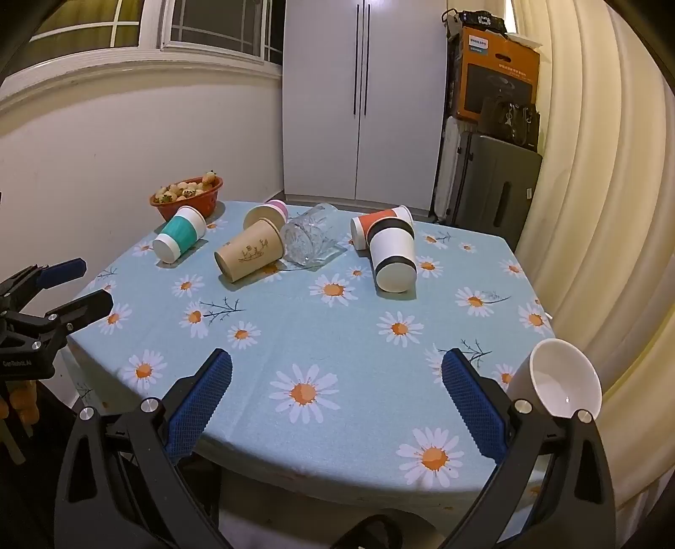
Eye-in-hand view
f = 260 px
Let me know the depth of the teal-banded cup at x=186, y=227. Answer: 39 cm
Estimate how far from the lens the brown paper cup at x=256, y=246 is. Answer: 34 cm
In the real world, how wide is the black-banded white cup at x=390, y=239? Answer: 6 cm
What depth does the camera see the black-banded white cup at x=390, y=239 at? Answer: 34 cm
